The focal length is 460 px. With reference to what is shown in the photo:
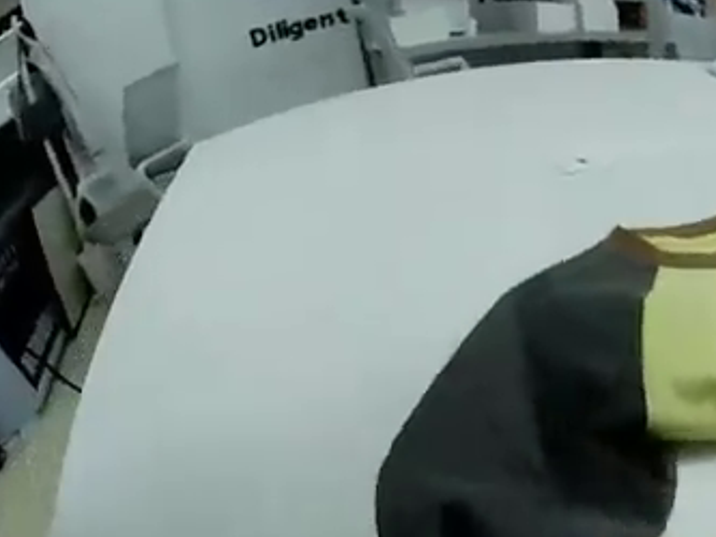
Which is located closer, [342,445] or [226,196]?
[342,445]

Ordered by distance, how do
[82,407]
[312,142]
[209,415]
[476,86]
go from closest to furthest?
[209,415] → [82,407] → [312,142] → [476,86]

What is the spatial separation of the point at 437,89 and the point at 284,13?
1840mm

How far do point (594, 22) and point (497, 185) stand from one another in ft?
7.454

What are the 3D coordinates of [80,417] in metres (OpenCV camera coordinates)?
(-0.213, 0.097, 0.283)

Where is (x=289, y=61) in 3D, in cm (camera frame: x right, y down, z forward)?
(-40.9, -114.7, 231.8)

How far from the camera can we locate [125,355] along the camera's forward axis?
33.0 centimetres

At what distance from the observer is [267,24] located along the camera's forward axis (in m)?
2.194

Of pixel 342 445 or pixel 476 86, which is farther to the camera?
pixel 476 86

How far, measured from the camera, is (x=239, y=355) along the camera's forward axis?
0.947 ft

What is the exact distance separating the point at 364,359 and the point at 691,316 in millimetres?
181

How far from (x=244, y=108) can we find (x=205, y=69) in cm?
32.4

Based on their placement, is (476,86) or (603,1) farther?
(603,1)

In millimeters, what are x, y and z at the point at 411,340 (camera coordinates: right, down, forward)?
(31, 41, 258)

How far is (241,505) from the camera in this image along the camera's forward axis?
194mm

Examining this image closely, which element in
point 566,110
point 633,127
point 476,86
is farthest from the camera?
point 476,86

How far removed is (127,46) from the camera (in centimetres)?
181.8

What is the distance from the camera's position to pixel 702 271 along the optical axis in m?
0.238

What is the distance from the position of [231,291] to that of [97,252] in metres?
2.065

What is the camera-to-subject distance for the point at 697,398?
0.479 feet

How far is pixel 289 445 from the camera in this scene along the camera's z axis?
218mm

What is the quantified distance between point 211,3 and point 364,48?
35.02 inches

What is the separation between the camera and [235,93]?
2.329m
